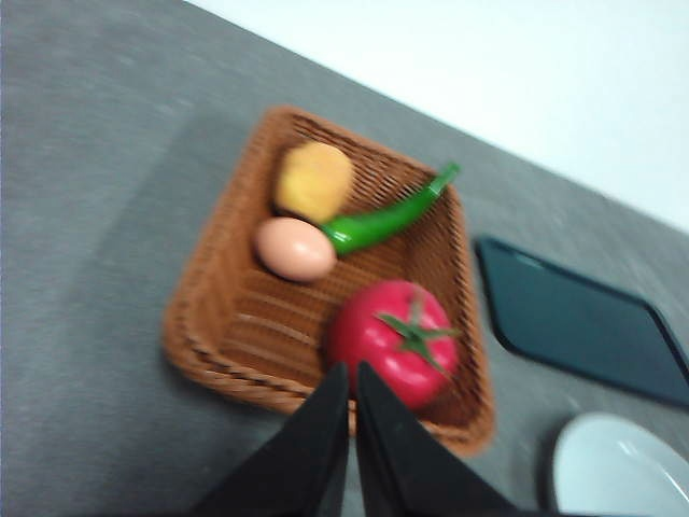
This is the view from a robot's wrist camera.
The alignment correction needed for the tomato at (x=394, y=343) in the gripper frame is 2.3cm right and 7.4cm down.
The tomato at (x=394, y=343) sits 16.4cm from the gripper's fingertips.
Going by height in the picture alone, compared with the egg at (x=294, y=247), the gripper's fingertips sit lower.
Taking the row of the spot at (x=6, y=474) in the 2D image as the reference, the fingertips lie above it.
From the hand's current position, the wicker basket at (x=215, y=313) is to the left.
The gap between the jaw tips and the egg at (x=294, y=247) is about 22.7cm.
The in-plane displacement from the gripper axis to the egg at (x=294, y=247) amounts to 4.2cm left and 4.1cm down.
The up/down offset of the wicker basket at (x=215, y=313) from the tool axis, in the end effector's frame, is 6.5cm down.
